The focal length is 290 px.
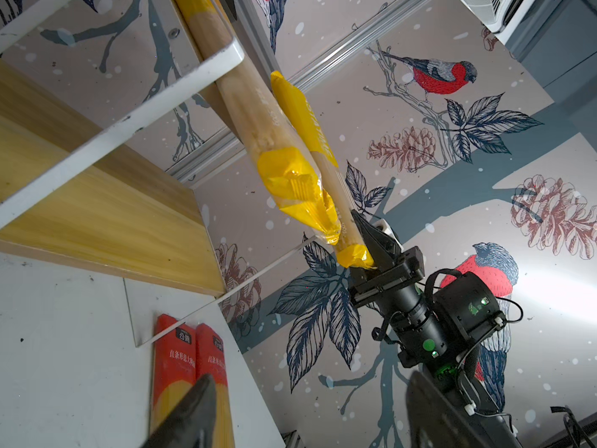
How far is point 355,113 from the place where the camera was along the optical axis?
2.513ft

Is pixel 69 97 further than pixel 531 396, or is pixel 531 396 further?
pixel 531 396

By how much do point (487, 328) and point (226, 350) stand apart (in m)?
0.52

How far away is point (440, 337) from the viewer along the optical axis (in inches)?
14.23

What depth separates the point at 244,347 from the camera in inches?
30.76

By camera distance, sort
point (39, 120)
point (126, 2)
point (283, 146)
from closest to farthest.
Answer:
point (283, 146) < point (39, 120) < point (126, 2)

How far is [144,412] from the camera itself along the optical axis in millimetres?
405

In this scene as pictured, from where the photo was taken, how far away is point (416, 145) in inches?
28.27

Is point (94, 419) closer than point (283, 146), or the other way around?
point (283, 146)

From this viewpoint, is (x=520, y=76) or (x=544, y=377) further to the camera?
(x=520, y=76)

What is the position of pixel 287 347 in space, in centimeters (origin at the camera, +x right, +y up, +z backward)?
(-2.6, -30.1, -75.5)

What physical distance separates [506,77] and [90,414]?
99.2 cm

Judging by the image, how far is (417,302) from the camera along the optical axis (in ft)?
1.18

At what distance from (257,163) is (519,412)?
825 millimetres

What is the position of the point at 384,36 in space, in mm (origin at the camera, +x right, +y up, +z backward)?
(240, 487, -776)

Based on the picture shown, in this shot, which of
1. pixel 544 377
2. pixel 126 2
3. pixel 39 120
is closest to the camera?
pixel 39 120

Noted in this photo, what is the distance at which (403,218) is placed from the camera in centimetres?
70.8

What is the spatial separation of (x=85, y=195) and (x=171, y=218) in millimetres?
126

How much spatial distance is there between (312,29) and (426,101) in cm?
33.5

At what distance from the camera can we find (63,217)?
252mm

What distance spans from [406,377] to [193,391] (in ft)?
2.40

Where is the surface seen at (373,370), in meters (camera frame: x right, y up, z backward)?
(0.187, -0.335, -0.701)

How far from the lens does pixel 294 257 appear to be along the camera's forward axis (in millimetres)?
769
